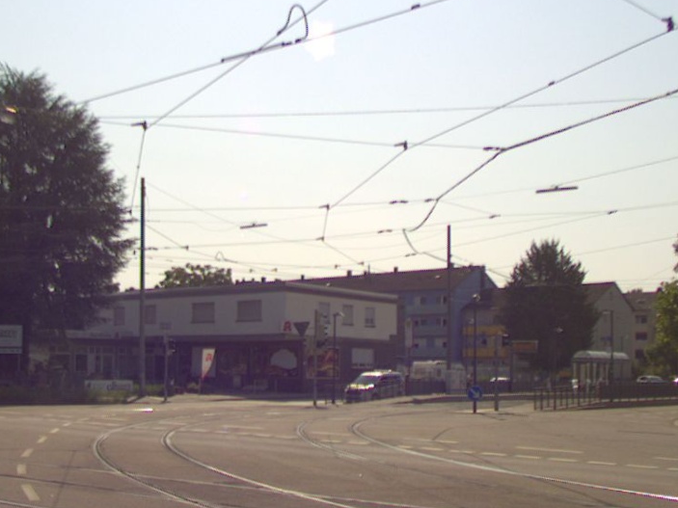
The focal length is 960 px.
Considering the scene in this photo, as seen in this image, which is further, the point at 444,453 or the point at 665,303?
the point at 665,303

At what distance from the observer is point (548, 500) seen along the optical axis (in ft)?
38.7

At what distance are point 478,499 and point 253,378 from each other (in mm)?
54534

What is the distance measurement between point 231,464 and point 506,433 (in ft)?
46.9

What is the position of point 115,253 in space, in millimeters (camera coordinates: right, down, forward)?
(-13577, -121, 57339)

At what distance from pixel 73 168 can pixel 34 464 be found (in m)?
42.9

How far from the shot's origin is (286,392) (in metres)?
63.3

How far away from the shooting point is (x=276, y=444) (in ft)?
68.1

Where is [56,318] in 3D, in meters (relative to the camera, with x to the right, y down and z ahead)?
(-16.37, 3.54, 54.16)

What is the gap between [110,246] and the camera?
5677 centimetres

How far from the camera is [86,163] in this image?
58064 millimetres

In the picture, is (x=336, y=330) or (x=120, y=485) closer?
(x=120, y=485)

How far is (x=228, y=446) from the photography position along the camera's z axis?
19725 millimetres

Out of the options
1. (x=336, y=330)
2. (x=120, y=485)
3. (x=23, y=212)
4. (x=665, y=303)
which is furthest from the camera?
(x=336, y=330)

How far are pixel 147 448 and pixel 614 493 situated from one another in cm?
955

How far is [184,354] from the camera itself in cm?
6900

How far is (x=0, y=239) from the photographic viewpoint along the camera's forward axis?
5207cm

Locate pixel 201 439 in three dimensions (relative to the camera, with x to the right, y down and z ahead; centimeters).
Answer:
(-322, 418, 2193)

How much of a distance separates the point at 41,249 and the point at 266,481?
4148 cm

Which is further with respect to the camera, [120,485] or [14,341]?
[14,341]

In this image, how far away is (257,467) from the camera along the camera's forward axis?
1525cm

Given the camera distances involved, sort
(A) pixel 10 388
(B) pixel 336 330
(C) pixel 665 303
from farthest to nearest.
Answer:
(B) pixel 336 330 → (A) pixel 10 388 → (C) pixel 665 303

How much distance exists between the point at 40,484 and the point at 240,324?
51.5 meters
